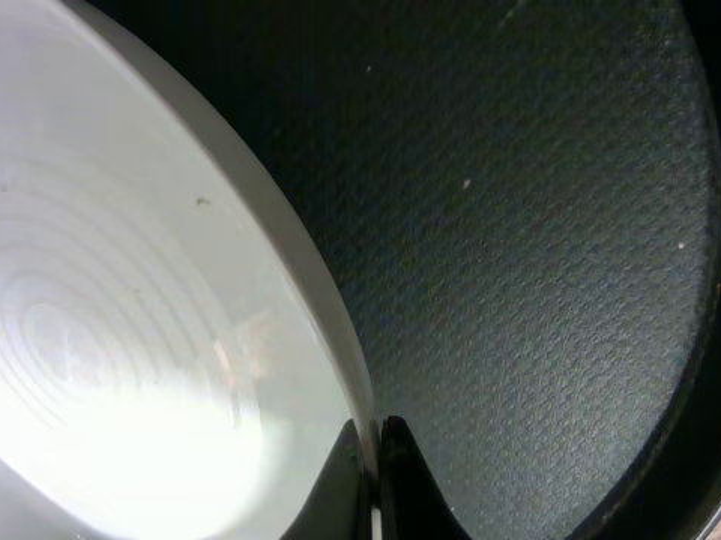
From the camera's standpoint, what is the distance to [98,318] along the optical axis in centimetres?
13.1

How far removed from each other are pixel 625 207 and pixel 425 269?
0.216 ft

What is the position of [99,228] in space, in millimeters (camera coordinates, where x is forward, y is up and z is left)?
(118, 10, 62)

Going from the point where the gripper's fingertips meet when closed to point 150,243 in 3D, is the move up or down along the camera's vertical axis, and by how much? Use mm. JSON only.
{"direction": "up", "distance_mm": 40}

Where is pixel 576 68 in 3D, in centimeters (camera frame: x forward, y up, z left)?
(14.0, 5.9, -6.3)

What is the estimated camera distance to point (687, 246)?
0.151 metres

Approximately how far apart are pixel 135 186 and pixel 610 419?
0.553 ft

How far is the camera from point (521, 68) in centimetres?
14.1

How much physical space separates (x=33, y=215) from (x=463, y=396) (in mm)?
140

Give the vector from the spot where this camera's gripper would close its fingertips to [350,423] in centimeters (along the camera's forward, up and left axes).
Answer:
(-0.8, 0.7, 0.5)

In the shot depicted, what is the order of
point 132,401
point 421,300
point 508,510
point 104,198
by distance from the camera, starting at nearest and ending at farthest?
point 104,198, point 132,401, point 421,300, point 508,510

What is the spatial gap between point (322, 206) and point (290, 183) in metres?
0.012

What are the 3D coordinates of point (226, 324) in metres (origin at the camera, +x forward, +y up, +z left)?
(0.115, -0.013, 0.031)

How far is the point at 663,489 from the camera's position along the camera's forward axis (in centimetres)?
17.2

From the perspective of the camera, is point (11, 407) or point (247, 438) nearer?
point (247, 438)

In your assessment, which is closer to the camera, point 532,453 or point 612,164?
point 612,164

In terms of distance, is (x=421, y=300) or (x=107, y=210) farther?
(x=421, y=300)

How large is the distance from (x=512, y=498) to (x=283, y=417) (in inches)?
4.40

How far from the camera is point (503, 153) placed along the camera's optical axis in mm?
148

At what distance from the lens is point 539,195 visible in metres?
0.151

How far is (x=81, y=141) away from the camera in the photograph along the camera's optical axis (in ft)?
0.353

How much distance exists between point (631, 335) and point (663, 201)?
0.046 meters

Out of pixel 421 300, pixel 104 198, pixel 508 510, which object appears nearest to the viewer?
pixel 104 198

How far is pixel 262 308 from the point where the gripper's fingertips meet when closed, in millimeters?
38

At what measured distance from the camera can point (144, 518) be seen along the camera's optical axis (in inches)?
6.31

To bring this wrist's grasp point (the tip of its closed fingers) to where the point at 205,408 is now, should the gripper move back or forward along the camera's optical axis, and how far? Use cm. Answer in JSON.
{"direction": "forward", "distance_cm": 3.6}

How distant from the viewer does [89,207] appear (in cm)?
11.6
